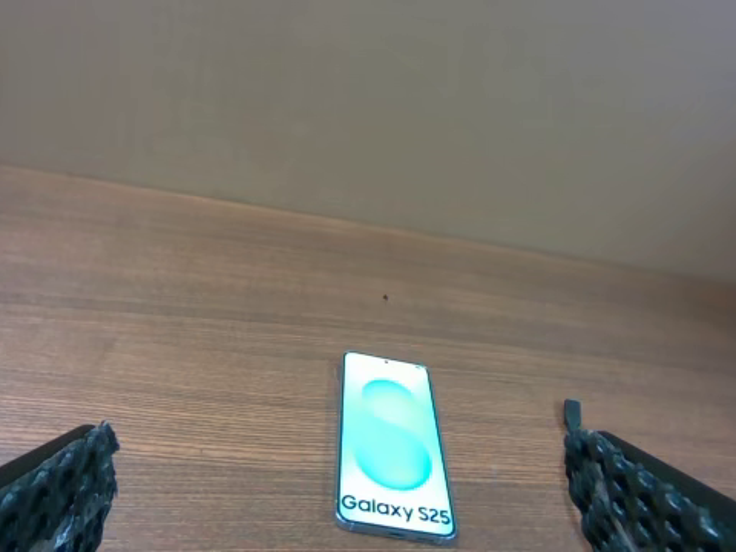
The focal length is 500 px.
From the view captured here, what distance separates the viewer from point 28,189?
0.506 metres

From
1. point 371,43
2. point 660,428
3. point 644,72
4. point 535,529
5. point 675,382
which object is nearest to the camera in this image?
point 535,529

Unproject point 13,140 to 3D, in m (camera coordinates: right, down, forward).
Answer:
(-0.393, -0.150, 0.532)

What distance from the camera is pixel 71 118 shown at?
0.529 metres

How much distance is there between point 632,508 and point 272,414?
0.893 ft

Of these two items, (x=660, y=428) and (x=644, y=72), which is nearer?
(x=660, y=428)

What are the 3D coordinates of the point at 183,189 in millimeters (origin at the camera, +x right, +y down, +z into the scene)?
(-222, -104, 587)

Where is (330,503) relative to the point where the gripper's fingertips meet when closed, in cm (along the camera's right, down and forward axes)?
(-1.7, 9.6, 18.7)

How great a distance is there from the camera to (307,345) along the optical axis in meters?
0.399

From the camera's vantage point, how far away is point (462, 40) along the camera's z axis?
544 mm

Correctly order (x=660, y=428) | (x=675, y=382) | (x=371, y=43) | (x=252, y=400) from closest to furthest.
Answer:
(x=252, y=400) < (x=660, y=428) < (x=675, y=382) < (x=371, y=43)

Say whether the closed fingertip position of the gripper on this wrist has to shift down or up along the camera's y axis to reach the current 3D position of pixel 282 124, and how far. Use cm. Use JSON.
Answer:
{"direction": "up", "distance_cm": 20.6}

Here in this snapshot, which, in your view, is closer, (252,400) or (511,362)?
(252,400)

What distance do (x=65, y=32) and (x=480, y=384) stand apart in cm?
52.5

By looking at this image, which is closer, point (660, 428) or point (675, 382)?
point (660, 428)

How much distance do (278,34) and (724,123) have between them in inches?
22.09

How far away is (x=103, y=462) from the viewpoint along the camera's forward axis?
94 millimetres

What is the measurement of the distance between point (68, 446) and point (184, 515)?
20.1 cm

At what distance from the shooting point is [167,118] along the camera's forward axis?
1.784 feet

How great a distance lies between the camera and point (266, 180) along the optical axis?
596 millimetres

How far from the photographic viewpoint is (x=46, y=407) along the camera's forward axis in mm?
288

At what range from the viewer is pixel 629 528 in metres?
0.084

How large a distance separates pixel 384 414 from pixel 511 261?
1.210 ft

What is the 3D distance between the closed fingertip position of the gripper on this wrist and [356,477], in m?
0.216

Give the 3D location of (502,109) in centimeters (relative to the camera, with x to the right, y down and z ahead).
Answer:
(15.7, -19.6, 59.0)

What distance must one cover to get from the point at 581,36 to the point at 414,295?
0.347m

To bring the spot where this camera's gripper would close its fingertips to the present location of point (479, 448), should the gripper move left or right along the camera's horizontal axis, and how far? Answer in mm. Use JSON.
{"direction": "right", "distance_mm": 82}
